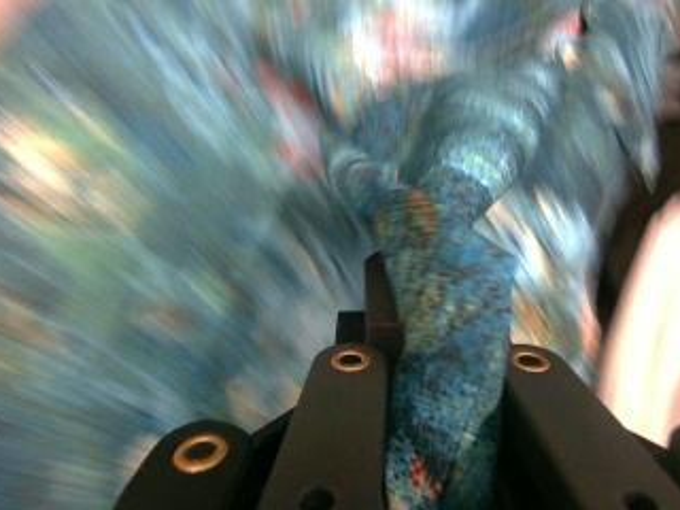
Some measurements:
Give me the range from the camera to pixel (109,330). In metres, please. Tell me briefly. Pixel (109,330) has a depth from the camera of 0.116 metres.
What's the camera's distance to pixel (360,366)? In metres, please. Tell me briefly. By my estimate, pixel (360,366) is 0.074 metres from the camera.
Determine whether pixel (45,60) is located at a distance greater than 0.06 metres from the camera. yes
the depth at pixel (661,328)? In metres, please. Tell me briefly. Looking through the camera, pixel (661,328) is about 0.199 metres away.
Quick one: pixel (190,326) or pixel (659,228), which is farther out from the camera? Answer in a sentence. Of pixel (659,228) and pixel (190,326), the more remote from the camera is pixel (659,228).
So how far away from us is pixel (71,164) in this picture? In metres, please. Answer in a sentence. The estimated depth of pixel (71,164) from the camera is 0.128 metres.
